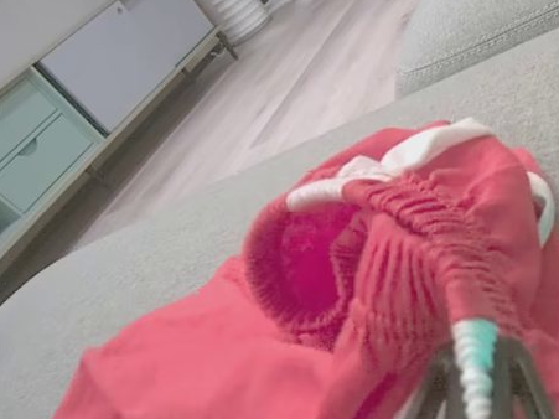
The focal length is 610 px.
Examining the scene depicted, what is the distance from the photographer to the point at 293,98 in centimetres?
210.2

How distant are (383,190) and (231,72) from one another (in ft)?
9.806

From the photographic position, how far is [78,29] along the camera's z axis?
102.98 inches

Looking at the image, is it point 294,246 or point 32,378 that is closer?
point 294,246

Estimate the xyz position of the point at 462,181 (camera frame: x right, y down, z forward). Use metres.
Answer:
(0.047, -0.008, 0.157)

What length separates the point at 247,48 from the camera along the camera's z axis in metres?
3.275

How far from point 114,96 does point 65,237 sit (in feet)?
1.828

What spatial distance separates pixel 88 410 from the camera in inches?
9.38

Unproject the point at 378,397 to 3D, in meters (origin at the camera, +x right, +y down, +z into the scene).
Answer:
(0.021, 0.042, 0.133)

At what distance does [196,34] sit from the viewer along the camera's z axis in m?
3.090

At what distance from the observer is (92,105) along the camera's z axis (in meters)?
2.556

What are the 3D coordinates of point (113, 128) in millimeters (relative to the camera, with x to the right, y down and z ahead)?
(-575, -281, 2591)

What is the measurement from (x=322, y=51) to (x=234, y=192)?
2.001m

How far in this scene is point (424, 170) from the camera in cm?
16.2

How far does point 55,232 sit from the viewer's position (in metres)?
2.701

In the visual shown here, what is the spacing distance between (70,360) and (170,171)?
1.977 meters

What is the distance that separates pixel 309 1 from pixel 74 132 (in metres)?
1.355

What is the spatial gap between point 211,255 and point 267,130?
5.444 ft

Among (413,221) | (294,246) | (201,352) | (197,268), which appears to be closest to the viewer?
(413,221)

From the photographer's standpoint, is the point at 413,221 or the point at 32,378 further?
the point at 32,378

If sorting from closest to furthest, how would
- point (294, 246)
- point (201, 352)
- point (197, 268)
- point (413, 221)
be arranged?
point (413, 221) → point (294, 246) → point (201, 352) → point (197, 268)

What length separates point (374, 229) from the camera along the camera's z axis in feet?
0.443

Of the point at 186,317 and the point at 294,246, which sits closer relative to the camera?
the point at 294,246
